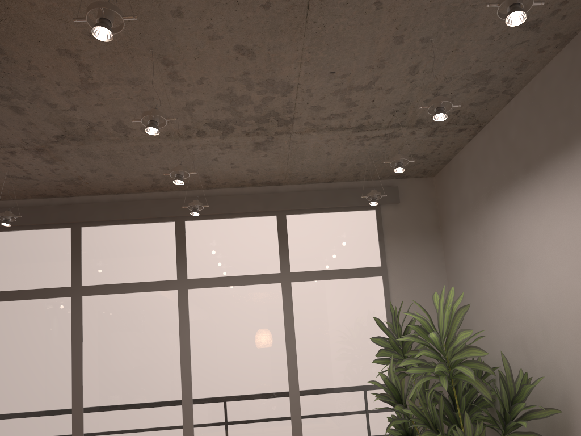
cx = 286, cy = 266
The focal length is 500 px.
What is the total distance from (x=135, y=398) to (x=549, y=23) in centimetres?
433

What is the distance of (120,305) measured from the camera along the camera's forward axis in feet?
16.0

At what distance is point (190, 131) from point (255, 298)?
72.1 inches

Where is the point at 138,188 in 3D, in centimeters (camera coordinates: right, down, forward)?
(-145, -77, 490)

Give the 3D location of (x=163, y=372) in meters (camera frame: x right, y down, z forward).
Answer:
(-1.18, 1.01, 4.78)

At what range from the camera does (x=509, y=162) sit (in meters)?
3.68

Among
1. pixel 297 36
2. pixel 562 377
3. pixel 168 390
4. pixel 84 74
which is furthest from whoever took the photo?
pixel 168 390

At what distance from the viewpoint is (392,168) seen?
16.0 feet

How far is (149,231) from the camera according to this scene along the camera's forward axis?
4992 mm

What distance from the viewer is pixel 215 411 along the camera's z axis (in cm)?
475

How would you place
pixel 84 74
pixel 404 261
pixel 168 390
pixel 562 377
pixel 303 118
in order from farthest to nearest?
pixel 404 261 → pixel 168 390 → pixel 303 118 → pixel 562 377 → pixel 84 74

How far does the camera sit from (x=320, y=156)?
4416mm

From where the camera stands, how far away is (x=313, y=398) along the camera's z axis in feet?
15.8

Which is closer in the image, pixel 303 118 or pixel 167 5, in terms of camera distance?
pixel 167 5

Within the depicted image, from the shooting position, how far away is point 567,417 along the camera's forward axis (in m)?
3.18

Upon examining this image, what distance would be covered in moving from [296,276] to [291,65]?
2404 mm

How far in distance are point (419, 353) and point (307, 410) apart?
1875 millimetres

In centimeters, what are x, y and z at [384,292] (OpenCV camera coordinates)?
(97, 26, 500)

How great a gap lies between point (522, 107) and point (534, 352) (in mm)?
1709

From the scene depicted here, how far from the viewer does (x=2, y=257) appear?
4884 mm

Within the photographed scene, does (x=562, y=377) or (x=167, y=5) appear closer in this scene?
(x=167, y=5)

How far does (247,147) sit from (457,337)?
86.5 inches

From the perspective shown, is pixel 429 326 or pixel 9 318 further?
pixel 9 318
